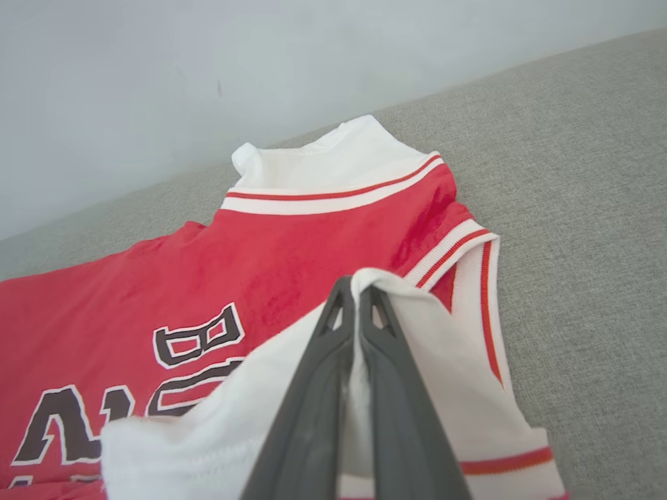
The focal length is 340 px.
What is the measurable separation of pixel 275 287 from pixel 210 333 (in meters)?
0.04

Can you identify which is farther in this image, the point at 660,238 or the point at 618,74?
the point at 618,74

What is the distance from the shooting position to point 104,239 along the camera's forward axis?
1.079ft

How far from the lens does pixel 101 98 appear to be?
0.47 metres

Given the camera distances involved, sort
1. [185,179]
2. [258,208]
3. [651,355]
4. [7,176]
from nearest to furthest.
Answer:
[651,355] → [258,208] → [185,179] → [7,176]

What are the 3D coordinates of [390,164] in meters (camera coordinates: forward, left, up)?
(0.234, -0.039, 0.058)

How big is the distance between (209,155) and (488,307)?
0.49 metres

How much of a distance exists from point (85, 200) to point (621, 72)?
0.72 metres

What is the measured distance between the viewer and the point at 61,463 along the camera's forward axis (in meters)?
0.18

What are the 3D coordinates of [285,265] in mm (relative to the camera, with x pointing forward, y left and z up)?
(205, 28, -9)

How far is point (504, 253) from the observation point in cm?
17.3

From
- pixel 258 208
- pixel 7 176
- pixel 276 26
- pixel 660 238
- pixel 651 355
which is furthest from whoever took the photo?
pixel 7 176

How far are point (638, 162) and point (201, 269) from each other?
0.28 metres

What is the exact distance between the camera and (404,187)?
208 millimetres

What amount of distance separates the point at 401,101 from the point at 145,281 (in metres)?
0.40

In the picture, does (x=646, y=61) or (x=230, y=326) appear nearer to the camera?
(x=230, y=326)

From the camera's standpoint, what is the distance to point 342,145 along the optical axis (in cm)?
27.8

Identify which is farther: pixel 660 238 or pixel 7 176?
pixel 7 176

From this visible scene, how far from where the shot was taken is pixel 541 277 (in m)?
0.16

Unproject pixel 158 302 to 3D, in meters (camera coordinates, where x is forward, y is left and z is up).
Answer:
(0.233, 0.115, -0.035)

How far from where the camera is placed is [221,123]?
0.50 metres

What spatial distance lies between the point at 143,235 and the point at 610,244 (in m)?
0.34

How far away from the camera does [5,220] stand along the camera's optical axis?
0.62 metres
